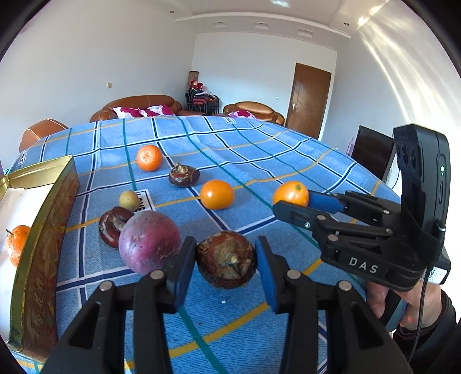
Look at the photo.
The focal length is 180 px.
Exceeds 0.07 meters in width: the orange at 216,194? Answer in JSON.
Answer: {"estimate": false}
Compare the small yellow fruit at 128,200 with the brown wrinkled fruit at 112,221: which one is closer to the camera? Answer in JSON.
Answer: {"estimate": "brown wrinkled fruit"}
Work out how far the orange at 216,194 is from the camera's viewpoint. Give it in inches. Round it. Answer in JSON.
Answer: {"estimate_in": 8}
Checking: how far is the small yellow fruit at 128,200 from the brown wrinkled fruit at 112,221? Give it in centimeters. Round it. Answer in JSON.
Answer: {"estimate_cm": 5}
